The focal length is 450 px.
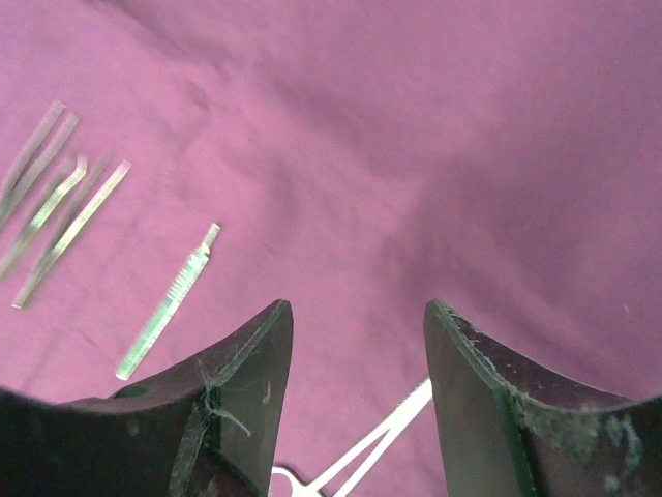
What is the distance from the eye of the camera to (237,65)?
0.970 ft

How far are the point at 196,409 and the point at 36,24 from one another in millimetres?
390

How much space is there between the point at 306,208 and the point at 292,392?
0.113m

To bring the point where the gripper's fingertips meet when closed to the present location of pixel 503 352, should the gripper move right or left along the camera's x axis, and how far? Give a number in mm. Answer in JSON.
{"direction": "right", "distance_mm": 28}

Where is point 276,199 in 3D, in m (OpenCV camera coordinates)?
(-0.033, -0.031, 0.284)

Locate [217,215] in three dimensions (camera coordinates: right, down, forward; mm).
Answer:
(-73, -21, 295)

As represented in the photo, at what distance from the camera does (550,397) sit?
0.067m

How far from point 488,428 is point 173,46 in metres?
0.319

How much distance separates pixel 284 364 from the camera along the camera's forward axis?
0.134 m

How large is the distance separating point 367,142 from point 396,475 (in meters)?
0.197

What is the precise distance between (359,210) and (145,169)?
0.153 metres

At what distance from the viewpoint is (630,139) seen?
22.8cm

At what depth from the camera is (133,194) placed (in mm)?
314

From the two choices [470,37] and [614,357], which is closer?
[614,357]

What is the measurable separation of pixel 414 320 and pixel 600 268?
0.104 meters

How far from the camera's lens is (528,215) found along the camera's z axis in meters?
0.241

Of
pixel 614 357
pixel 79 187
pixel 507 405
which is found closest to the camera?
pixel 507 405

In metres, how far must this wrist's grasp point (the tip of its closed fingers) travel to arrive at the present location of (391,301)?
0.115

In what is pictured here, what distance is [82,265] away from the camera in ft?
1.061

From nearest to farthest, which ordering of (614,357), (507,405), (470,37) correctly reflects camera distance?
(507,405), (614,357), (470,37)

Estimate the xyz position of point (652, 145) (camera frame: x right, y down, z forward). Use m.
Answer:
(0.170, -0.055, 0.224)

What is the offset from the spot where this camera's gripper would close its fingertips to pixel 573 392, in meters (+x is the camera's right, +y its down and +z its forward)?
(0.030, 0.003, -0.080)

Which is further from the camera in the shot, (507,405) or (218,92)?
(218,92)

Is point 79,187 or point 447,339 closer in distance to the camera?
point 447,339

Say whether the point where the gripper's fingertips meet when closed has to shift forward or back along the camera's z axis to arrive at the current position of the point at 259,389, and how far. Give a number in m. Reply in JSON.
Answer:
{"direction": "back", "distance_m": 0.047}

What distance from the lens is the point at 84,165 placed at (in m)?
0.326

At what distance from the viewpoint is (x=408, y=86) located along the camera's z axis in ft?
0.864
